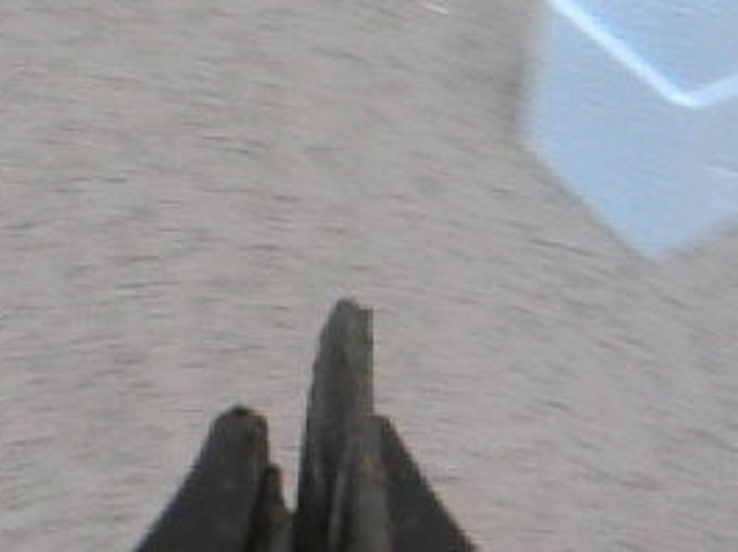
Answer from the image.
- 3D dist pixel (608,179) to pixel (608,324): 4.4 centimetres
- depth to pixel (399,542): 9.1 centimetres
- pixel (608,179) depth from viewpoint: 39.6 centimetres
